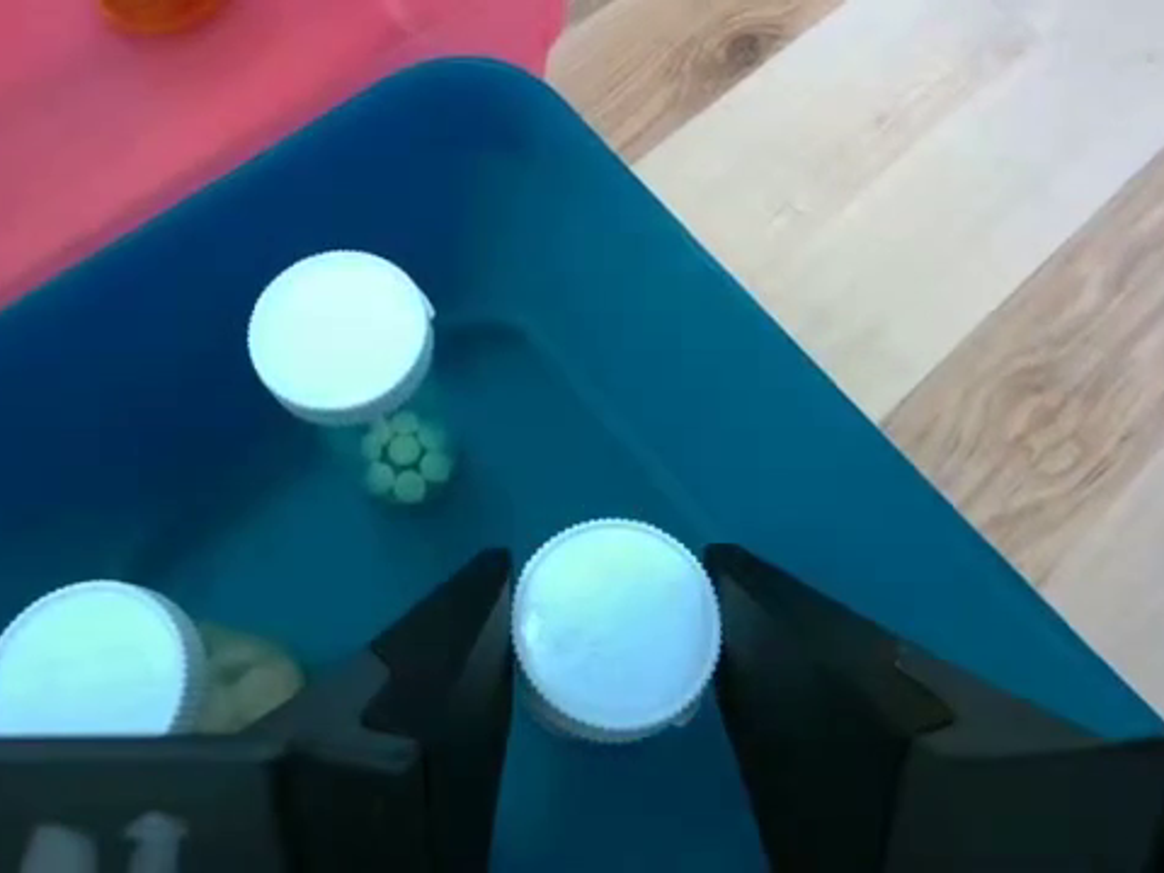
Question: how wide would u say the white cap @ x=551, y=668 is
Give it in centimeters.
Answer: 2.3 centimeters

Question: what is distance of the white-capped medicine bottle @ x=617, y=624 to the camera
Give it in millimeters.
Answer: 89 millimeters

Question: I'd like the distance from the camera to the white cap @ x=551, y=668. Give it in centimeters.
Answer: 8.7 centimeters

